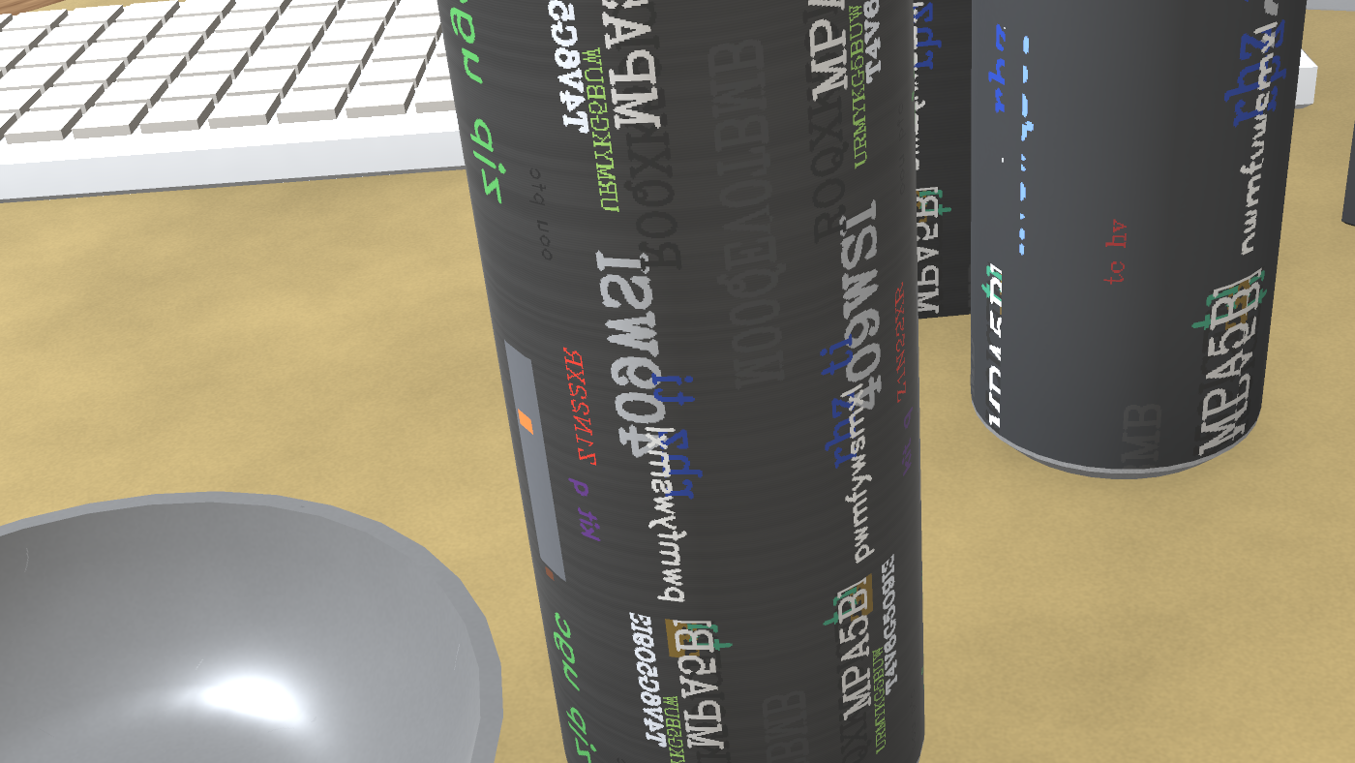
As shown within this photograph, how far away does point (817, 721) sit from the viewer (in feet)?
0.683

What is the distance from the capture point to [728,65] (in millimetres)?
161

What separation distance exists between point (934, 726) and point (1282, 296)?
150mm

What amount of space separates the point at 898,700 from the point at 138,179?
300 millimetres

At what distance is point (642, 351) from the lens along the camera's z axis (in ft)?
0.586

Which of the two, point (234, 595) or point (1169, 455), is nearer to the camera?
point (234, 595)

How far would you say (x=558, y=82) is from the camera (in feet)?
0.540

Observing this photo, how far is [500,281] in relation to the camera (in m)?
0.188

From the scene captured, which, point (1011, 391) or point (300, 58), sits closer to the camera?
point (1011, 391)

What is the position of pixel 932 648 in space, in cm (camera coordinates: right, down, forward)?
(4.0, 4.2, 25.8)

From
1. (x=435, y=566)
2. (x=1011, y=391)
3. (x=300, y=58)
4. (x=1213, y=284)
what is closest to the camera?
(x=435, y=566)

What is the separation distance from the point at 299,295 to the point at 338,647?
0.499ft

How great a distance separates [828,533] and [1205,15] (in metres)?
0.107

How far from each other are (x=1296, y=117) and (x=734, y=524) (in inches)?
11.37

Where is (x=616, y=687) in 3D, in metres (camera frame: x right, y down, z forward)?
(-0.008, 0.039, 0.209)

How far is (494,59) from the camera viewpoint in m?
0.169

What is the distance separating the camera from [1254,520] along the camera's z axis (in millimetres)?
279

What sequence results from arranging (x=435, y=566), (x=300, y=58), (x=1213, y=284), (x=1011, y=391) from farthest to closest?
(x=300, y=58), (x=1011, y=391), (x=1213, y=284), (x=435, y=566)

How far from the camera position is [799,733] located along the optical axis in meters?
0.208

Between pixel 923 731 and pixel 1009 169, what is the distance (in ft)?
0.311

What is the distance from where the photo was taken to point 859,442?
0.191 m

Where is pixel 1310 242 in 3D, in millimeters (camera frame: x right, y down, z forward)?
(140, -31, 362)
